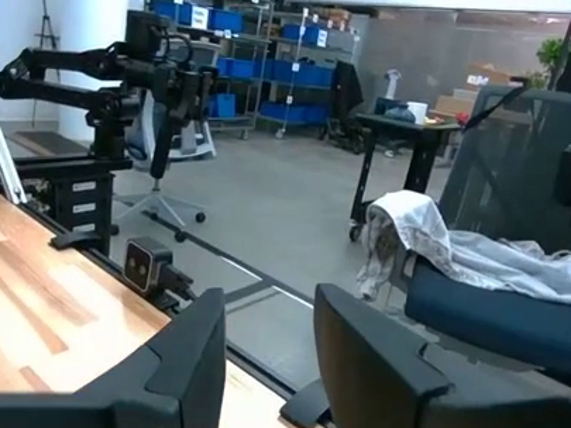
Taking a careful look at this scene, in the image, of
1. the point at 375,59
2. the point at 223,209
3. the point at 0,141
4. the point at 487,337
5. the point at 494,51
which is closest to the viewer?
the point at 0,141

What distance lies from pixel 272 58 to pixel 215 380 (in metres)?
5.28

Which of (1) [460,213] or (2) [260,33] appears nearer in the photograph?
(1) [460,213]

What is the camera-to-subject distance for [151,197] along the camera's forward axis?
277.5 centimetres

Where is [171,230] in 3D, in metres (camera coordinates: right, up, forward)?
(-0.657, -0.093, 2.554)

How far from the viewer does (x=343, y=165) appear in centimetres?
490.3

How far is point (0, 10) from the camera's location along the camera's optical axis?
10.981 ft

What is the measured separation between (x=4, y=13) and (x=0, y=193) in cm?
359.8

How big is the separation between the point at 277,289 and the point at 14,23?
10.347 ft

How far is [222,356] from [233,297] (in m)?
1.95

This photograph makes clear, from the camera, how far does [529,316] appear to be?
3.667 feet

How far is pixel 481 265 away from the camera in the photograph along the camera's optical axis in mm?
1214

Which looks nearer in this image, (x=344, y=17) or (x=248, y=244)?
(x=248, y=244)

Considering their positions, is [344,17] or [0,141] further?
[344,17]

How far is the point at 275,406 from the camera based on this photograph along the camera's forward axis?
354mm

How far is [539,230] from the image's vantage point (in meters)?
1.29

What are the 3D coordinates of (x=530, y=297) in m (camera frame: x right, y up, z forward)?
(0.595, -0.207, 1.181)

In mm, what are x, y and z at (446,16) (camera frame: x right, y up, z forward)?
(1456, 1817, 4422)

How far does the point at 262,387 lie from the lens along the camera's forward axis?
14.67 inches

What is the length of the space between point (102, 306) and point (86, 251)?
0.12m

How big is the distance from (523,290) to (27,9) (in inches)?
159.23

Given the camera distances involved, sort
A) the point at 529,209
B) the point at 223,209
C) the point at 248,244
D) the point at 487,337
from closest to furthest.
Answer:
the point at 487,337, the point at 529,209, the point at 248,244, the point at 223,209

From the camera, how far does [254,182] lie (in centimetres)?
372.5
